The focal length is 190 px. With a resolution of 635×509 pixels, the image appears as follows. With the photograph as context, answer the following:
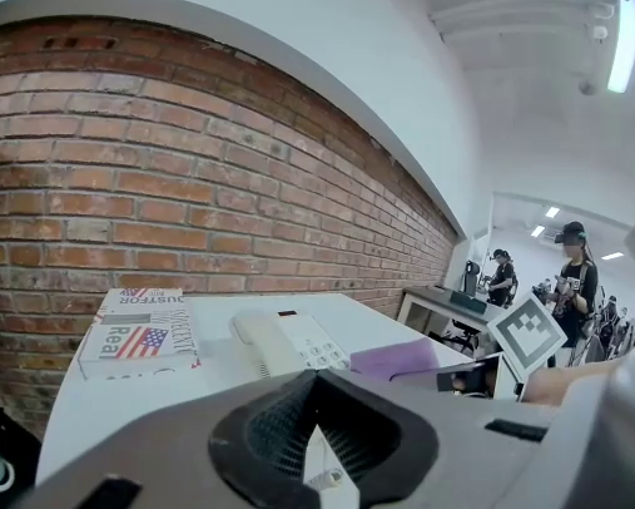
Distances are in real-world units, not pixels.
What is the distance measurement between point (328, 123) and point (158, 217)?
2.036 feet

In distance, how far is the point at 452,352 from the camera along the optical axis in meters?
0.427

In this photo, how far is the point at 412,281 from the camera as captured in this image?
1413mm

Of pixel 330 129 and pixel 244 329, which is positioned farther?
pixel 330 129

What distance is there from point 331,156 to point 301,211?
0.798 feet

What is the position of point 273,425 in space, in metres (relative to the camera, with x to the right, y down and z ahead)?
(-0.016, 0.064, 0.053)

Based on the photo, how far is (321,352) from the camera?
268mm

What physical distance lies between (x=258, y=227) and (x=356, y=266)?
20.10 inches

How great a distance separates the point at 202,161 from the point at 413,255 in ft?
4.488

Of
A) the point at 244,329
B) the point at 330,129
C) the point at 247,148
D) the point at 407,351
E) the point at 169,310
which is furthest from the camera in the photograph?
the point at 330,129

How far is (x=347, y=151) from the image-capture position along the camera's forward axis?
71.2cm

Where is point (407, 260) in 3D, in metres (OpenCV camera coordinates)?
(0.631, 0.030, 1.262)

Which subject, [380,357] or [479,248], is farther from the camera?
[479,248]

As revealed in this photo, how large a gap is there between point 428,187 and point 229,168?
43.26 inches

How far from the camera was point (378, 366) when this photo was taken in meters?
0.202

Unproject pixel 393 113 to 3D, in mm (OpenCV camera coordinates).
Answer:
(292, -549, 630)

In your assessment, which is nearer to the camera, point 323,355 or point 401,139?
point 323,355

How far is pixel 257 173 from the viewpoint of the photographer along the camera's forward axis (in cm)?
51.4

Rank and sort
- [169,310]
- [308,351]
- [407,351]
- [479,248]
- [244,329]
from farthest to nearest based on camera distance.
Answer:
[479,248] > [169,310] > [308,351] > [244,329] > [407,351]

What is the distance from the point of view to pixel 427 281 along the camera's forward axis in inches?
66.75

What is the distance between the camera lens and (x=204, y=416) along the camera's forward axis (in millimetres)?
45

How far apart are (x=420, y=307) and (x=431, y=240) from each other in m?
0.642

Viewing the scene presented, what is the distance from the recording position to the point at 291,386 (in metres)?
0.076
